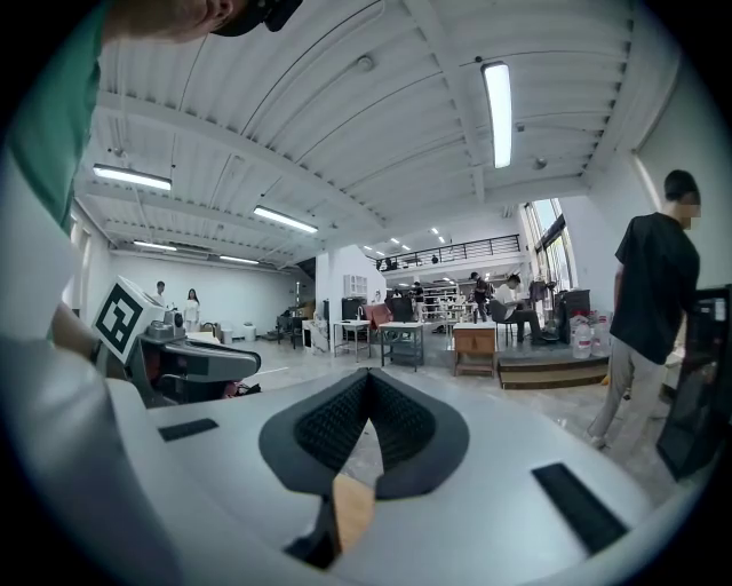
Is the point at (305,142) out past 1 meter from the camera? Return JSON.
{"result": true}
How far does the point at (315,319) lie from the point of view of this shot in metres? Return JSON.
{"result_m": 4.50}
From the camera's point of view, is the point at (251,193) or the point at (405,153) farther away? Return JSON.
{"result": "point at (251,193)"}
The point at (297,311) is how far from the camera in metres? Return JSON.
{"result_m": 5.05}
So how far away from us is the point at (470,229) in this picture in metres? Return JSON.
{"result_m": 5.83}
How far away does the point at (326,227) sit from the point where this was shot in metres? Return JSON.
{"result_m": 3.97}
